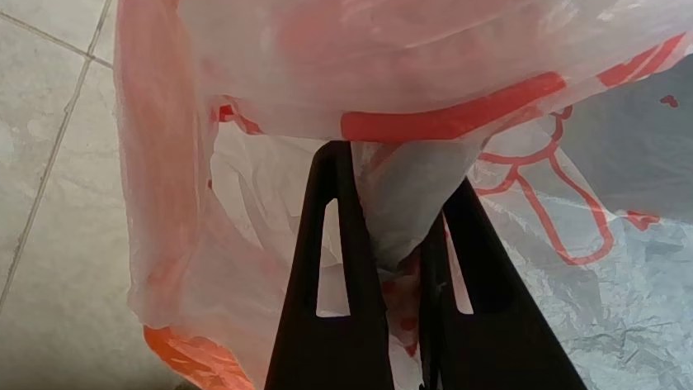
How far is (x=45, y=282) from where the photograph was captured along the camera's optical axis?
451 millimetres

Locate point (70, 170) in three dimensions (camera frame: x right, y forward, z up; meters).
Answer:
(-0.205, 0.396, 0.018)

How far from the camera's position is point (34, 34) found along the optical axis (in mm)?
339

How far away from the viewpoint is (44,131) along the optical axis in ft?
1.238

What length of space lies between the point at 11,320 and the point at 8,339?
0.079ft

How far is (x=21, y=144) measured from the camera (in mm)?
382

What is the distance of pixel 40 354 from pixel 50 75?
0.278 m

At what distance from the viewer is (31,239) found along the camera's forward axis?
16.79 inches

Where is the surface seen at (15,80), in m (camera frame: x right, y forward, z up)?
(-0.223, 0.356, 0.077)

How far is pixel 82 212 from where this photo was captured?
1.368 feet

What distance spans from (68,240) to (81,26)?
0.589 ft

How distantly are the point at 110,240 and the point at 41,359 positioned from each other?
0.160 metres

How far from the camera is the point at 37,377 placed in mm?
507

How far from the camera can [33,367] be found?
500 mm

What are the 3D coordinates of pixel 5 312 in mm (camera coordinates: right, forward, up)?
(-296, 464, -102)

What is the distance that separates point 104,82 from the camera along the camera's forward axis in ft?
1.188
